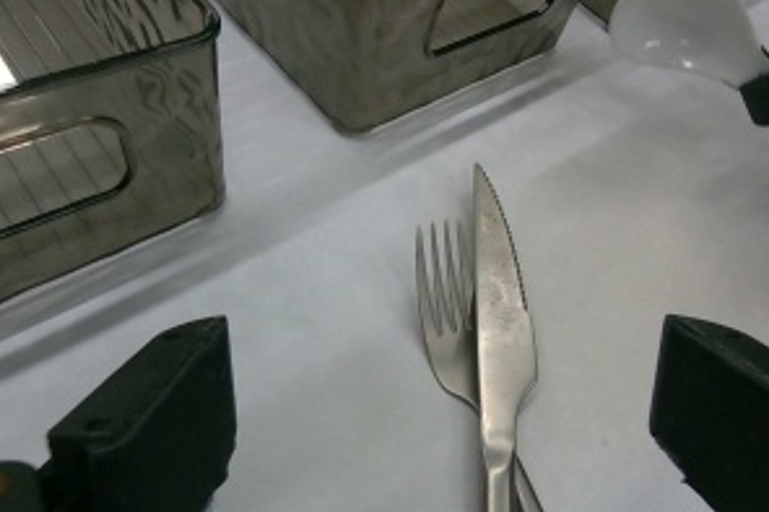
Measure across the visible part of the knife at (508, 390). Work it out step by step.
Actual size ~ 1.6 cm
Edges: (479, 391), (526, 390)
Size in pixels = sqrt((526 - 479)**2 + (391 - 390)**2) = 47 px
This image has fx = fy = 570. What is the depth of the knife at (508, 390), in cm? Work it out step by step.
Distance = focal length * actual size / size in pixels = 570 * 1.6 / 47 = 19.4 cm
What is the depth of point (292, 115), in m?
0.247
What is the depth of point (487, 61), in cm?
26.9
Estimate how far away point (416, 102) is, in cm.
25.7
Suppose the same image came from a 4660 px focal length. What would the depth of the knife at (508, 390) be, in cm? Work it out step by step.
Distance = focal length * actual size / size in pixels = 4660 * 1.6 / 47 = 158.6 cm
